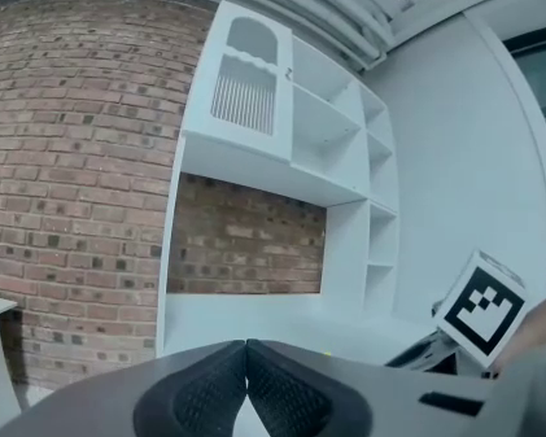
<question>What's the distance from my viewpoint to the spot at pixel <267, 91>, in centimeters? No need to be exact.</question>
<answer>57 centimeters</answer>
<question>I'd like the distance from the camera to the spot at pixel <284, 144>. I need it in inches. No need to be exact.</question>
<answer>22 inches</answer>
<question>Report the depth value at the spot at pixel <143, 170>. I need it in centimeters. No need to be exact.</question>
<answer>63 centimeters</answer>
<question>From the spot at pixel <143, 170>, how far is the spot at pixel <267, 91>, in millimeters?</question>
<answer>507 millimeters</answer>
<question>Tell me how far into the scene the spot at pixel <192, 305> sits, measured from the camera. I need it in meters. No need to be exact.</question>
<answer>0.58 meters</answer>
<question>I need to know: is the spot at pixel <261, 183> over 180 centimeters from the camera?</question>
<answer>no</answer>
